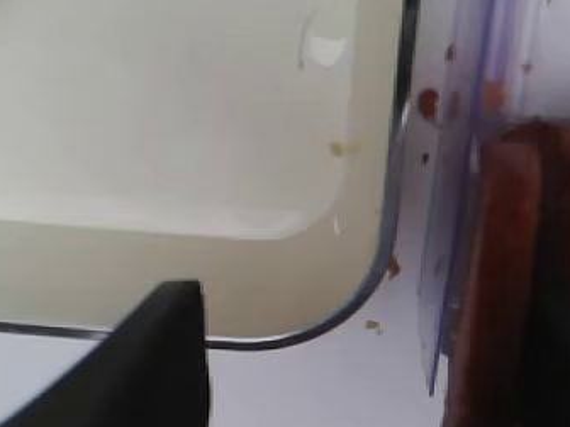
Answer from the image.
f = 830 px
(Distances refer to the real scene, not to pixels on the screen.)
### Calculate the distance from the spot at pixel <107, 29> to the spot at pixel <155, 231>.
around 47mm

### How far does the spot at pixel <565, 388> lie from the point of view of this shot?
around 98mm

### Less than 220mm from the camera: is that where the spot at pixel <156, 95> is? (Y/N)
Y

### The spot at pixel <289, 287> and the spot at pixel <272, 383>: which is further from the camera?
the spot at pixel <272, 383>

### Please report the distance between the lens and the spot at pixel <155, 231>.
around 190mm

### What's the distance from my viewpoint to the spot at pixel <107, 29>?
around 167mm

